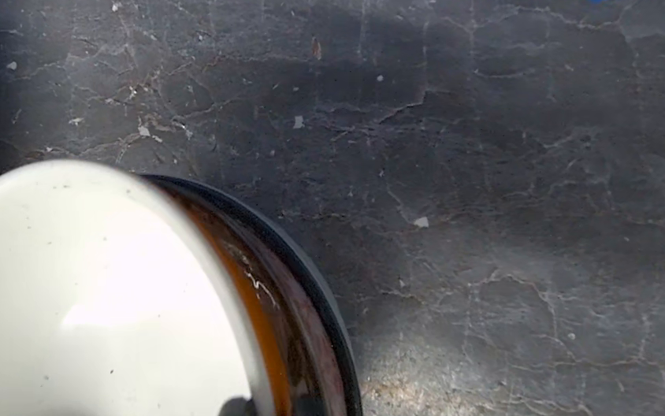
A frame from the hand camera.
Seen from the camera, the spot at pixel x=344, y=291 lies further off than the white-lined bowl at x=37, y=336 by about 4.2 centimeters.
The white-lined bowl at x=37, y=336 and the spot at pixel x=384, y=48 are 13.6 centimeters apart.
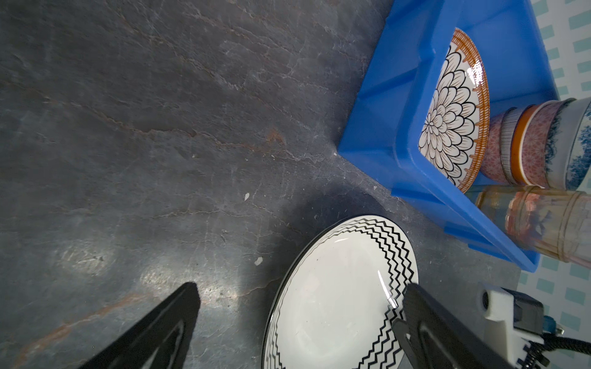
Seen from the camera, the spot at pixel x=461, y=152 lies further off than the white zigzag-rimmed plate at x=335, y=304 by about 9.6 centimeters.
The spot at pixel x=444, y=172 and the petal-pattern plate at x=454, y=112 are 9.4 centimeters apart.
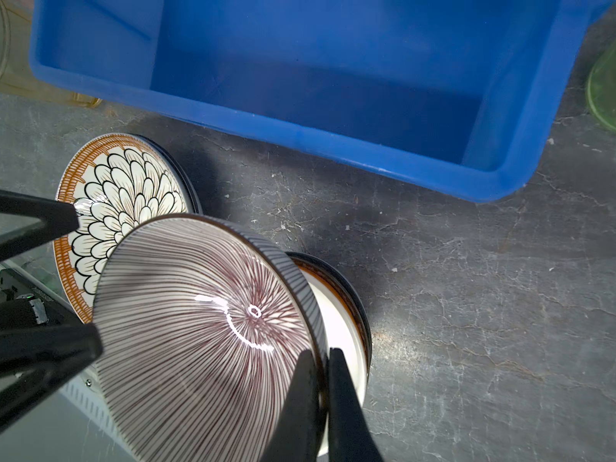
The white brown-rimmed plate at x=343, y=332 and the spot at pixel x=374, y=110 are 16.3 centimeters apart.
